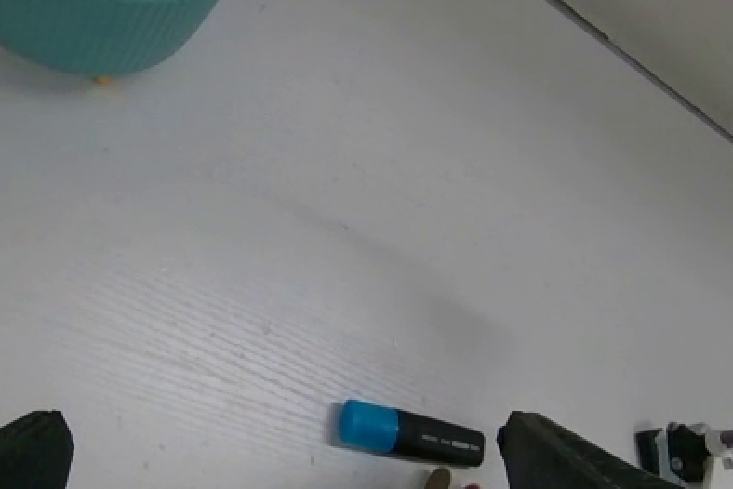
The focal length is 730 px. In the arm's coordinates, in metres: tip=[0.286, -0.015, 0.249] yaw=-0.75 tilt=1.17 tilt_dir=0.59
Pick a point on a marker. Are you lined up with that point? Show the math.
Marker: at (373, 428)
Going straight down, the gripper lands at: (71, 477)
Offset right in the image ≈ 0.166 m
Offset up in the image ≈ 0.030 m
Image right, in the arm's axes = (cos(yaw), sin(yaw)) = (cos(-0.75), sin(-0.75)) = (0.732, -0.682)
Image up, in the arm's axes = (-sin(yaw), cos(yaw)) = (0.682, 0.732)
Move = offset right * image right + offset up * image up = 0.166 * (0.732, -0.682) + 0.030 * (0.682, 0.732) = (0.142, -0.091) m
Target = tip + move = (0.286, -0.015) + (0.142, -0.091) = (0.428, -0.106) m
Length of the move = sqrt(0.142^2 + (-0.091)^2) = 0.169 m
Lined up (within 0.02 m)? 0.169 >= 0.02, so no
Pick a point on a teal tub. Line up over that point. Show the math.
Teal tub: at (99, 12)
Going straight down, the gripper lands at: (71, 477)
Offset right in the image ≈ -0.017 m (measured parallel to the ground, though from here the point appears right of the landing spot)
Offset up in the image ≈ 0.196 m
Image right, in the arm's axes = (cos(yaw), sin(yaw)) = (cos(-0.75), sin(-0.75)) = (0.732, -0.682)
Image up, in the arm's axes = (-sin(yaw), cos(yaw)) = (0.682, 0.732)
Move = offset right * image right + offset up * image up = -0.017 * (0.732, -0.682) + 0.196 * (0.682, 0.732) = (0.121, 0.155) m
Target = tip + move = (0.286, -0.015) + (0.121, 0.155) = (0.407, 0.140) m
Length of the move = sqrt(0.121^2 + 0.155^2) = 0.197 m
Lined up already (within 0.02 m)? 0.197 >= 0.02, so no
